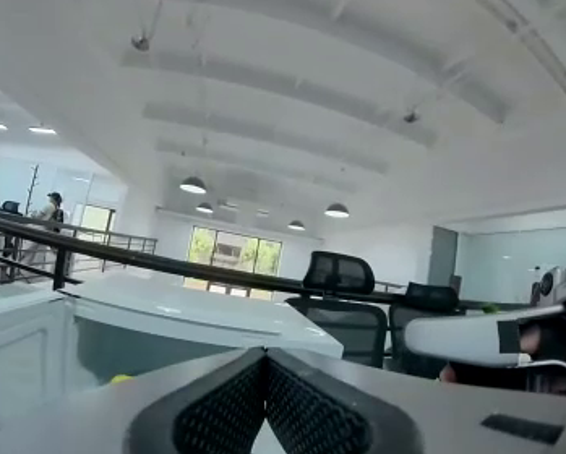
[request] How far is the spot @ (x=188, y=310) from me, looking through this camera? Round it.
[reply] It's roughly 0.4 metres from the lens.
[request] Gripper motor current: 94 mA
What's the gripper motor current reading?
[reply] 94 mA
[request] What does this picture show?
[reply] A wrist-level view past dark textured gripper fingers into a white, high-ceilinged office or lab space with mesh chairs, a railing and pendant lamps.
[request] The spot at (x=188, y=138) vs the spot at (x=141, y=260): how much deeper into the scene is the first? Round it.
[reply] Around 3.6 metres, I think.
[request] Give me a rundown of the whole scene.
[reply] The camera looks out over a bright, white-walled room with a high beamed ceiling and hanging dome lamps. An open white appliance or cabinet sits on the left, with black mesh office chairs and a dark railing behind it and a white robot arm-like part on the right. Large windows show greenery at the back, and a person in a dark cap is at the far left.
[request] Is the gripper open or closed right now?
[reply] Closed, tips touching
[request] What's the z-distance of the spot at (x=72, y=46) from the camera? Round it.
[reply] Its depth is about 2.0 metres.
